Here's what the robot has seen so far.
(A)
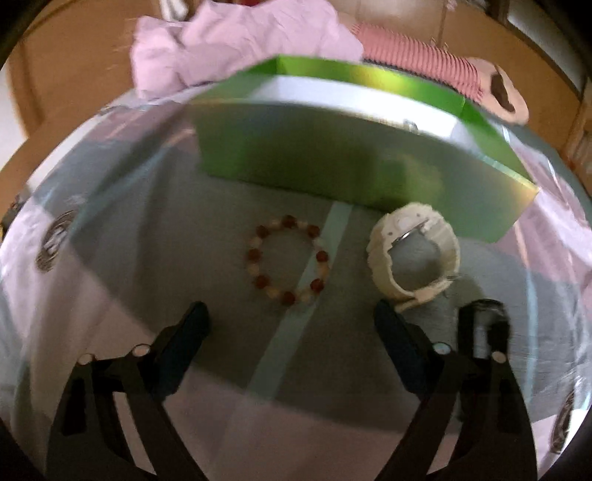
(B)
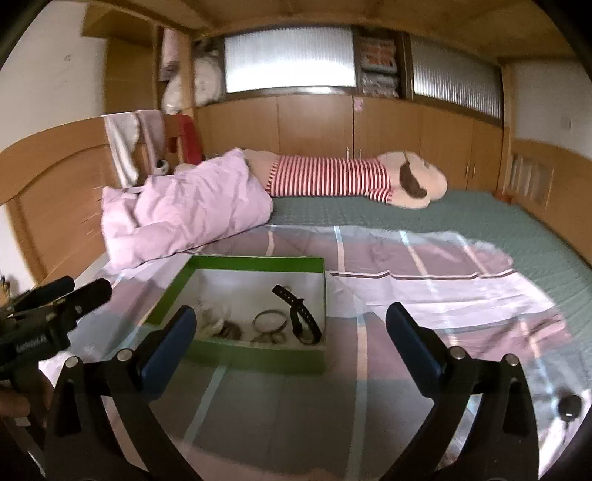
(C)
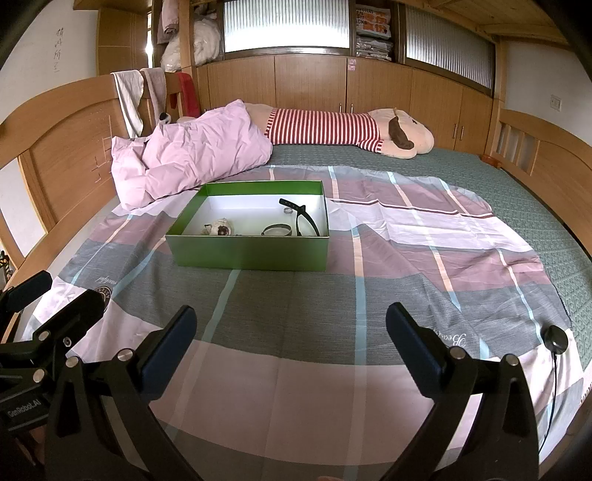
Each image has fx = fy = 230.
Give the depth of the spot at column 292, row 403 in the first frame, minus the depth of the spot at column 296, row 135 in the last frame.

-85.5 centimeters

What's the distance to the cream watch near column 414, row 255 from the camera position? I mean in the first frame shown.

About 14.1 centimeters

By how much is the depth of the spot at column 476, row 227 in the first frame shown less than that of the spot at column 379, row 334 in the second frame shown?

18.5 centimeters

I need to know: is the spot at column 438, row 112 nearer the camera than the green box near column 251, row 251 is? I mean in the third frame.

No

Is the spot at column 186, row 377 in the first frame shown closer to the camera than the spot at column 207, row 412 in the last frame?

Yes

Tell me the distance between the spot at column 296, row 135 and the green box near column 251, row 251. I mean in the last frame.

About 77.3 centimeters

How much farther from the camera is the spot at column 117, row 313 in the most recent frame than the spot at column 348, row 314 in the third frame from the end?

16.4 centimeters

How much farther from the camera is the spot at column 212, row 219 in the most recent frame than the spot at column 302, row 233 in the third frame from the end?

35.0 centimeters

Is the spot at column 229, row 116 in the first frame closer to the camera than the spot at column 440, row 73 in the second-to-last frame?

Yes

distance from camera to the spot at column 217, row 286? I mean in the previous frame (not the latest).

About 46.1 centimeters

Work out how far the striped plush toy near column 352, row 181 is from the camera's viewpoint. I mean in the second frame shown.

About 91.0 centimeters

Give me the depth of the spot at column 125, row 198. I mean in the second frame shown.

About 57.5 centimeters

